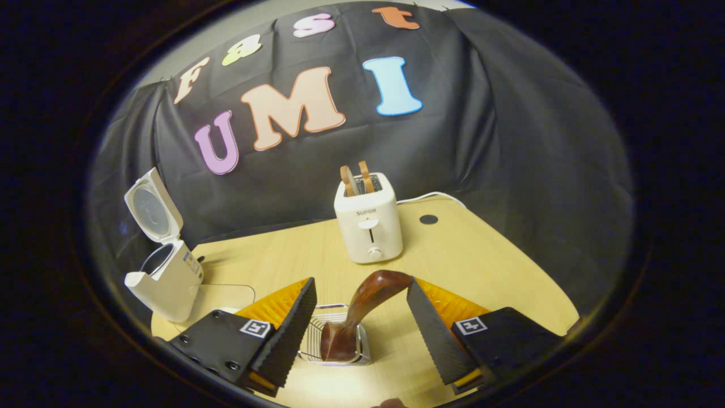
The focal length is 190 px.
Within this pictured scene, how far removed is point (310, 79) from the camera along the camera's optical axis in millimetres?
532

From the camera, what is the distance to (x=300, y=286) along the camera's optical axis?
123 millimetres

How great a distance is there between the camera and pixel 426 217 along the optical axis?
0.563m

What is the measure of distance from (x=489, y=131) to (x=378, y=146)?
514 millimetres

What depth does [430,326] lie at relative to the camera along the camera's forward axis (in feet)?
0.272

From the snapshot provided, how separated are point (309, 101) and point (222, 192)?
62.5 cm

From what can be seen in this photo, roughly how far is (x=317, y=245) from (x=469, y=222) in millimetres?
469

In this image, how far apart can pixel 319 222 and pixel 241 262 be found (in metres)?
0.341

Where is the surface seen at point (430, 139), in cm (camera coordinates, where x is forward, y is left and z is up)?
(63.1, -26.2, 30.0)

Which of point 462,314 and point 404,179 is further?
point 404,179

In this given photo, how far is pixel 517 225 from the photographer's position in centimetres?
61.2

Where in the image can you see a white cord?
(432, 194)

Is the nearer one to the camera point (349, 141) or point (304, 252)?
point (304, 252)

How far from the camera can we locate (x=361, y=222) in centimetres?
36.6

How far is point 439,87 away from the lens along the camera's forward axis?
533 mm

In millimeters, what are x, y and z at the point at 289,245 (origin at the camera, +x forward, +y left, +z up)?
(566, 242, -140)

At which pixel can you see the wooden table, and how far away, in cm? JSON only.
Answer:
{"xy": [487, 266], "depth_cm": 31.3}

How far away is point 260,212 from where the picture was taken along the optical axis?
0.765 meters

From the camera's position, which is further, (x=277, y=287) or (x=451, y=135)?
(x=451, y=135)

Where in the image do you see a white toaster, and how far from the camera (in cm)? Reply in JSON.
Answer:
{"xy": [369, 224], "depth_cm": 36.0}
